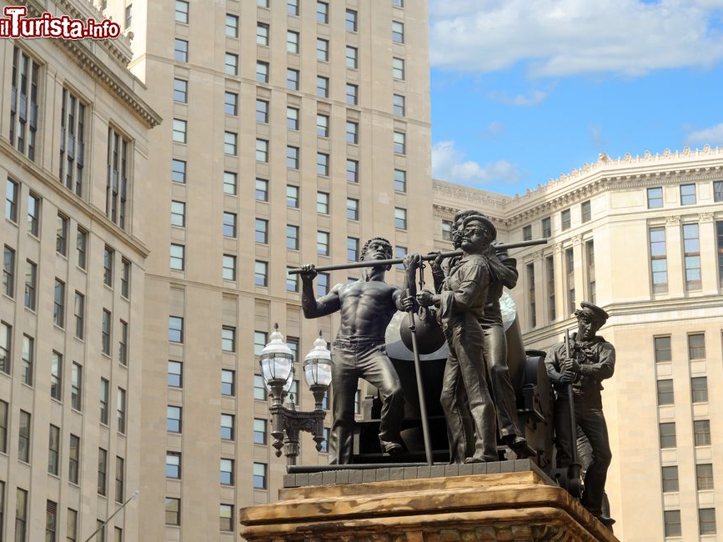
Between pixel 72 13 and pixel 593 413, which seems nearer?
pixel 593 413

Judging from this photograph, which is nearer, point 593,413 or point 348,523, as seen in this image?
point 348,523

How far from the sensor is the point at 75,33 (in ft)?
238

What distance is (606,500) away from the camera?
50.7ft

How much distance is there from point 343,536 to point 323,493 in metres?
0.45

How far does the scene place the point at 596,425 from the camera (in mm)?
14994

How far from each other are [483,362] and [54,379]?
5923 cm

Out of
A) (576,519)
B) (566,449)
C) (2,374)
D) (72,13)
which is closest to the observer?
(576,519)

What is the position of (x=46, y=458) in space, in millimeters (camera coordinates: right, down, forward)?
(-13076, 7766, 67412)

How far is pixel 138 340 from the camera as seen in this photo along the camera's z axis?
79.2 m

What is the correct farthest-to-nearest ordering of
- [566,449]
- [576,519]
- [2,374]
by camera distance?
1. [2,374]
2. [566,449]
3. [576,519]

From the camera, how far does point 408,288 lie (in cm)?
1327

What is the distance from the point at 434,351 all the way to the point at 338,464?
1.24 metres

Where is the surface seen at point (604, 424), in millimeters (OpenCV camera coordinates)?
(2259, 1432, 15111)

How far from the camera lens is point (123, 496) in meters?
75.5

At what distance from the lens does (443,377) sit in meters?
13.2

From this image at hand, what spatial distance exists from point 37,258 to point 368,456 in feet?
191

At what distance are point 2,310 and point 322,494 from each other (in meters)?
55.7

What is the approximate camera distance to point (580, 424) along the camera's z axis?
49.0 ft

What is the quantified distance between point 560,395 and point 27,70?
61.2m

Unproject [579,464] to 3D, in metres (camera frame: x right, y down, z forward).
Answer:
(1.90, 1.69, 14.14)

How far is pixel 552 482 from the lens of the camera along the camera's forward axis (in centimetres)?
1253

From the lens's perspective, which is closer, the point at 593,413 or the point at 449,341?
the point at 449,341
